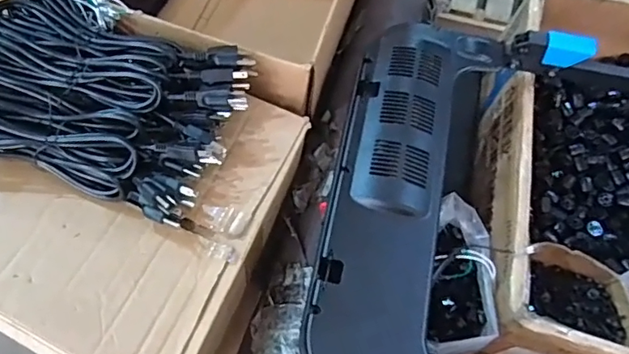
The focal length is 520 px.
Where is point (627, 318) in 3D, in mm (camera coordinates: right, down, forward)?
(379, 174, 741)

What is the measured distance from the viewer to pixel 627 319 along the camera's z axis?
29.18 inches

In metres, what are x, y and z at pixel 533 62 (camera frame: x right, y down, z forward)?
(0.272, -0.147, 0.725)

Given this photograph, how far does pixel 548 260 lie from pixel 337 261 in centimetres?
38.4

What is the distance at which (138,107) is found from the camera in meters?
0.56

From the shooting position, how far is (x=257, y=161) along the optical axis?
596 millimetres

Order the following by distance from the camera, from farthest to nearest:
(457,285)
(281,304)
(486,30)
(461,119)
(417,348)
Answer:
1. (486,30)
2. (461,119)
3. (457,285)
4. (281,304)
5. (417,348)

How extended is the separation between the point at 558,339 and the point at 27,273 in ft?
1.85

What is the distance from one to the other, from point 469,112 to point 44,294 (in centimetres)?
73.3

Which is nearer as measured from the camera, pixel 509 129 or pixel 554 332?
pixel 554 332

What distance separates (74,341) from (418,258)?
0.36 m

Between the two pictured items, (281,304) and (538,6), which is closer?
(281,304)

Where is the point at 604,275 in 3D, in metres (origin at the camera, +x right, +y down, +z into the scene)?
(0.365, 0.125, 0.764)

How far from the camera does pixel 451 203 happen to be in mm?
685

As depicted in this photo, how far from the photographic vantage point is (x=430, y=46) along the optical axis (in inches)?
27.18

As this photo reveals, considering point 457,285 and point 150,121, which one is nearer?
point 150,121

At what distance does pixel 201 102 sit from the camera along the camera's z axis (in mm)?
551

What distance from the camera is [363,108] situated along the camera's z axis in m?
0.64

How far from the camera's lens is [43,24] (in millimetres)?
560

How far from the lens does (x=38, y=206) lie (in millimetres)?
548

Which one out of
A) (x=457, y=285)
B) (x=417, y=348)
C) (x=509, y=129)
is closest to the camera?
(x=417, y=348)

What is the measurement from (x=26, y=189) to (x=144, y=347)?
0.23 meters

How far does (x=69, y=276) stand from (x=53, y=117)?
0.17m
